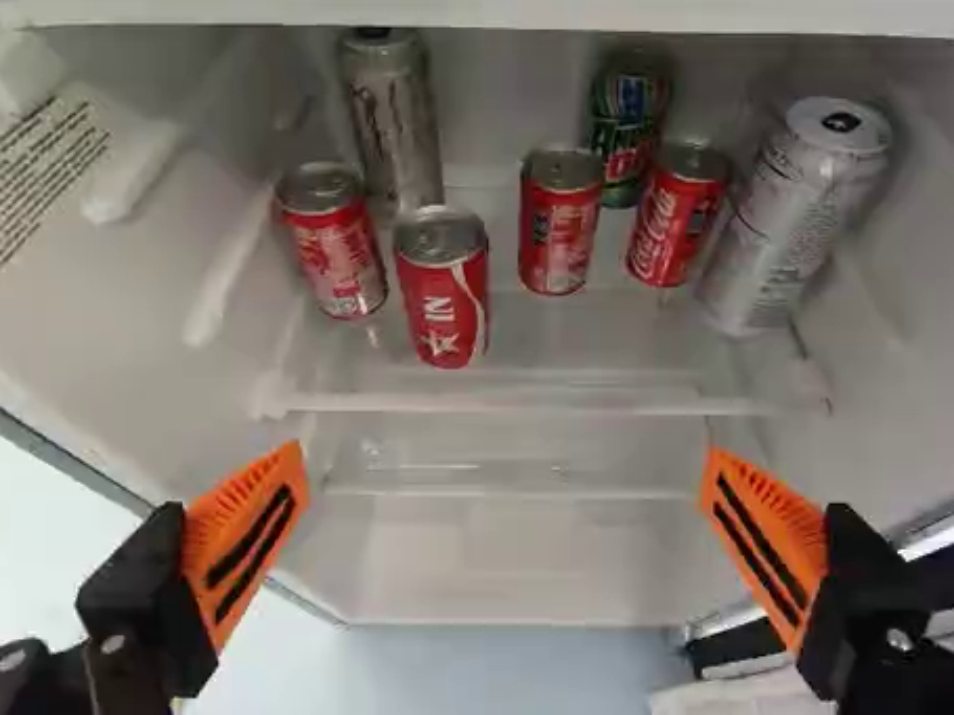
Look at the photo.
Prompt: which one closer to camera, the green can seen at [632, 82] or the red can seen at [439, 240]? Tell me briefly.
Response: the red can

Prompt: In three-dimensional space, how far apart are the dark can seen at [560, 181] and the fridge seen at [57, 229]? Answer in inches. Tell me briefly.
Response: They're about 10 inches apart.

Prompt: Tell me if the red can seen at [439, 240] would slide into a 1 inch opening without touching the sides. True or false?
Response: false

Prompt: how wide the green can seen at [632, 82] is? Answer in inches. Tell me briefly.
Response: 2 inches wide.

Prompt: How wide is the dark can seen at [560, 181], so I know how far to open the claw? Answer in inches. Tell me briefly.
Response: Close to 2 inches.

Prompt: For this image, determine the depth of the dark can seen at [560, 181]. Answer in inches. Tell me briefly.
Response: Estimated at 13 inches.

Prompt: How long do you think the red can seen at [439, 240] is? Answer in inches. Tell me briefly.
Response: Approximately 4 inches.

